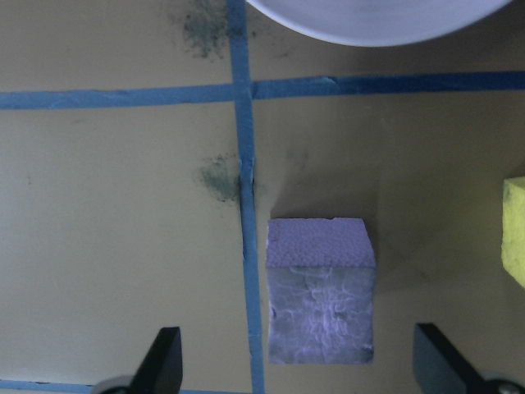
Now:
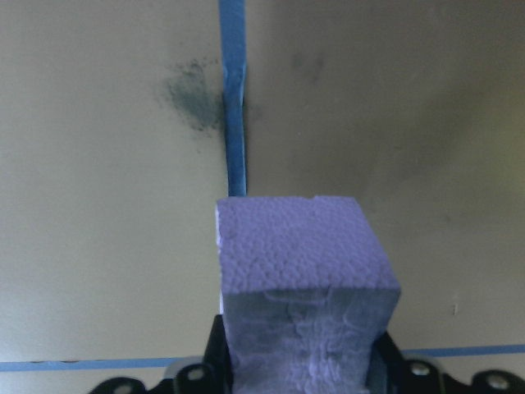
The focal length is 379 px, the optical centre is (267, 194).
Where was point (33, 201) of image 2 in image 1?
[105, 250]
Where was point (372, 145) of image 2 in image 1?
[350, 213]
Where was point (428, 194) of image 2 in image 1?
[401, 252]
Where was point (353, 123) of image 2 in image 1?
[333, 197]
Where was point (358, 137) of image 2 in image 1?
[338, 207]
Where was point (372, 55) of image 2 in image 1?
[342, 150]
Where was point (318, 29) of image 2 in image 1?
[302, 134]
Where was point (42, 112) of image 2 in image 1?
[118, 189]
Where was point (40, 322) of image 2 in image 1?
[98, 349]
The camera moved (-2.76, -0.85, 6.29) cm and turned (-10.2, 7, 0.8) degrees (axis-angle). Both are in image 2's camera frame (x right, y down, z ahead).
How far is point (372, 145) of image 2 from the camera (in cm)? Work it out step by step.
Same point in image 1: (350, 213)
Lens distortion: small
Corrected for the turn = (350, 213) rotated by (10.2, -7, -0.8) degrees = (303, 145)
Parallax in x = 303 - 372 = -69 px
Pixels from centre = 303 - 267 = 36 px
Depth = (focal length * move right - pixels from centre * move ahead) / parallax = (379 * (-2.76) - 36 * 6.29) / (-69) = (-1046.04 - 226.44) / (-69) = -1272.48 / (-69) = 18.4 cm
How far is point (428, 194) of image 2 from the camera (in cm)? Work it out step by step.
Same point in image 1: (401, 252)
Lens distortion: small
Corrected for the turn = (401, 252) rotated by (10.2, -7, -0.8) degrees = (350, 182)
Parallax in x = 350 - 428 = -78 px
Pixels from centre = 350 - 267 = 83 px
Depth = (focal length * move right - pixels from centre * move ahead) / parallax = (379 * (-2.76) - 83 * 6.29) / (-78) = (-1046.04 - 522.07) / (-78) = -1568.11 / (-78) = 20.1 cm
